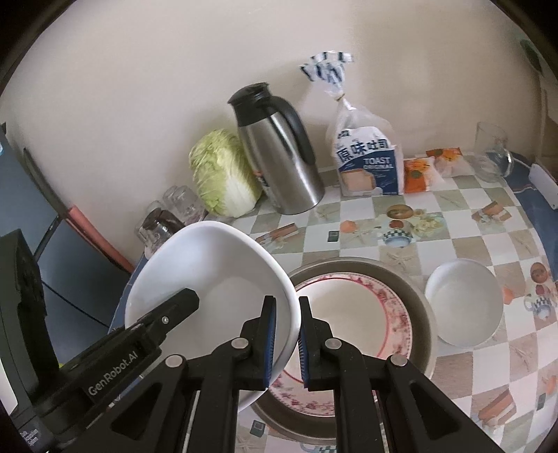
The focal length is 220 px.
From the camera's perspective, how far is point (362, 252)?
33.8cm

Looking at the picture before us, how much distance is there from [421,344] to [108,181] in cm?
116.8

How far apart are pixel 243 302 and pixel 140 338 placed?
7.8 cm

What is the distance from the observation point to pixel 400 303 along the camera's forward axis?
0.212 meters

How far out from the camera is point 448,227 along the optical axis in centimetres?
29.1

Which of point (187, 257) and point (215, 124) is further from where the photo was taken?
point (215, 124)

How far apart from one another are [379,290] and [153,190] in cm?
84.1

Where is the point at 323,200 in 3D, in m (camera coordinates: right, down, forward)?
(0.088, -0.098, 0.457)

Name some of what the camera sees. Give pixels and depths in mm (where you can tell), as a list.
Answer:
- metal pan [419,296]: 206 mm
- floral plate [352,310]

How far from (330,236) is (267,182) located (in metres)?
0.166

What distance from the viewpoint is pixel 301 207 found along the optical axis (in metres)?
0.453

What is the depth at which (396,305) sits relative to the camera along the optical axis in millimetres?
218

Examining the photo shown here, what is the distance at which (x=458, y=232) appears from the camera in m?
0.276

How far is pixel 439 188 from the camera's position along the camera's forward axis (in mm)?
345

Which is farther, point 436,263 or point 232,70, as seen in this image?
point 232,70

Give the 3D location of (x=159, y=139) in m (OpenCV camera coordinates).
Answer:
(-0.391, -0.338, 0.538)

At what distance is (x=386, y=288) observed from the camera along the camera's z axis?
0.764 ft

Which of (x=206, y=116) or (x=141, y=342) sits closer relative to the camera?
(x=141, y=342)
